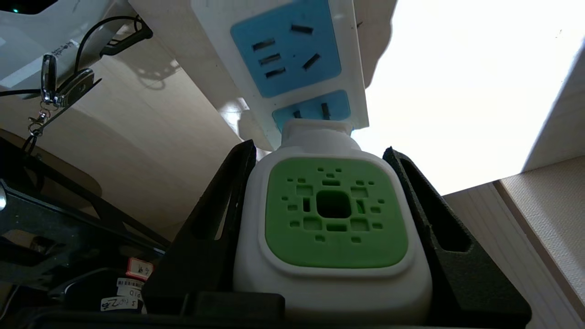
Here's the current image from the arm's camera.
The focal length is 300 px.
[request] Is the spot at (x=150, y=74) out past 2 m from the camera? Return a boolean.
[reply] False
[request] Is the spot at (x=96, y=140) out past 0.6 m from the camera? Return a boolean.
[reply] True
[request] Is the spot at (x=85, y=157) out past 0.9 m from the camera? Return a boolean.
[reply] True
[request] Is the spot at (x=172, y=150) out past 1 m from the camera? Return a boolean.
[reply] True
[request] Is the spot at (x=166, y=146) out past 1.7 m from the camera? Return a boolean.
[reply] False
